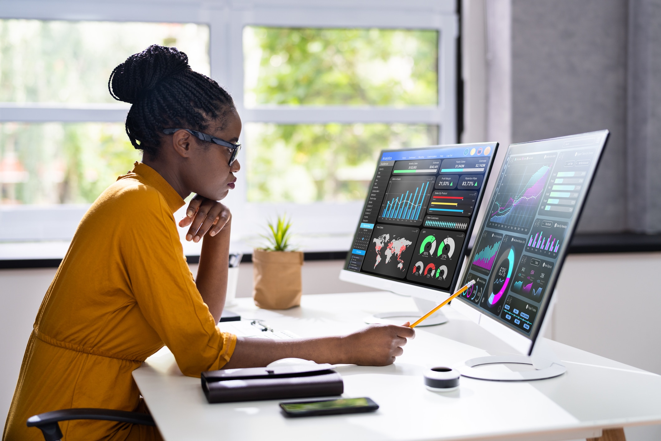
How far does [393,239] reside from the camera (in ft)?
5.51

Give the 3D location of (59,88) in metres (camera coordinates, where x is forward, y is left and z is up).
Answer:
(2.65, 1.24, 0.60)

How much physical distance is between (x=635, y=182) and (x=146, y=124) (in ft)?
8.03

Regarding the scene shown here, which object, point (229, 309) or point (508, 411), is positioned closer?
point (508, 411)

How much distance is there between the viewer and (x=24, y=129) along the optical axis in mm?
2639

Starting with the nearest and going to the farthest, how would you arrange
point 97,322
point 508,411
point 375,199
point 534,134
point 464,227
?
point 508,411 → point 97,322 → point 464,227 → point 375,199 → point 534,134

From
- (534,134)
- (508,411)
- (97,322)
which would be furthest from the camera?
(534,134)

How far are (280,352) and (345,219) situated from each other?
1755mm

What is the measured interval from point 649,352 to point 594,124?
111 centimetres

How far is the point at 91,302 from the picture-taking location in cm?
116

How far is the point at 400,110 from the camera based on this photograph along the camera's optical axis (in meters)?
2.91

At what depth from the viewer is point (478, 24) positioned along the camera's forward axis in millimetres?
2912

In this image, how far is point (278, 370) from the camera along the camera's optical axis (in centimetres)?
108

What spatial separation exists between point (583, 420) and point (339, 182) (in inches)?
86.9

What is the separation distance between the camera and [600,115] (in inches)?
113

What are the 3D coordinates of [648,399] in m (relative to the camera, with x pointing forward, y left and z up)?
(1.00, -0.55, -0.31)

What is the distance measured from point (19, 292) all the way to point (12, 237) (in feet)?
1.28

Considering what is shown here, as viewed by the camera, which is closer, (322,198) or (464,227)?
(464,227)

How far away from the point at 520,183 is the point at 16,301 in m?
2.03

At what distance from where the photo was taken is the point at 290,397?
1019mm

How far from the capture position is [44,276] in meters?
2.35

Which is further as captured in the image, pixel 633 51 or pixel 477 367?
pixel 633 51

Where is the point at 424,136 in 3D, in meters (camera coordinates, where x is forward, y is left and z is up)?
(3.02, -0.49, 0.44)
